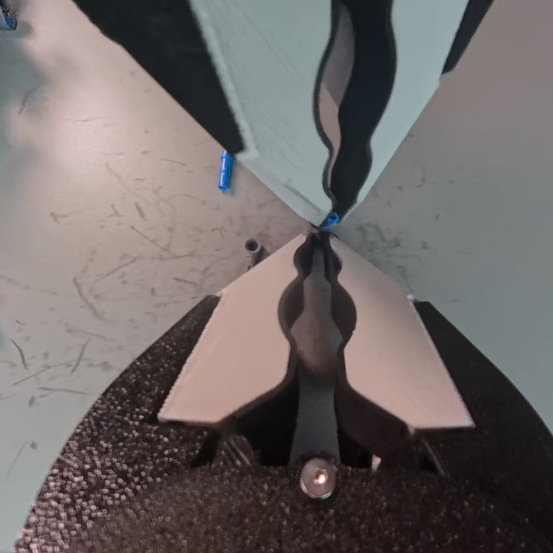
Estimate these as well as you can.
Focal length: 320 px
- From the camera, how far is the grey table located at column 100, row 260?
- 15.9 cm
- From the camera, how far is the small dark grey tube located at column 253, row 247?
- 15.4 cm
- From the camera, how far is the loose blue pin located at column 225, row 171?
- 15.8 cm
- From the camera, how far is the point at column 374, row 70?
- 7.9 cm
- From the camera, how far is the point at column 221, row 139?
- 7.4 cm
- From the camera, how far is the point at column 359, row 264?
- 11.0 cm
